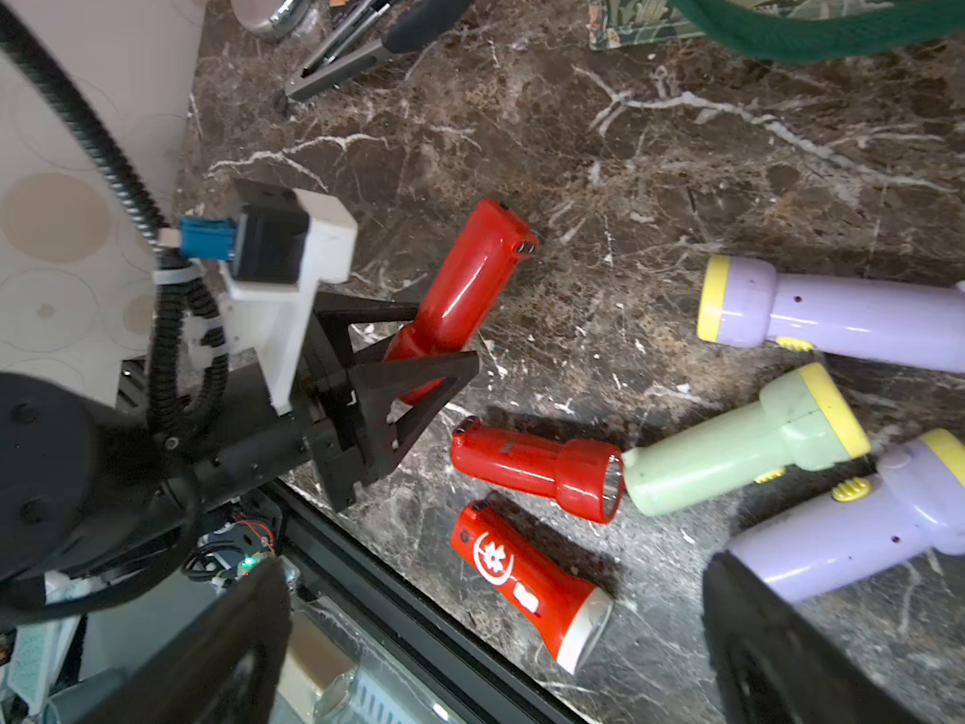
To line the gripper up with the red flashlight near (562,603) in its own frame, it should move 4 centimeters to the right and 18 centimeters down.
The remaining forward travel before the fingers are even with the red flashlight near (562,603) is 12 centimeters.
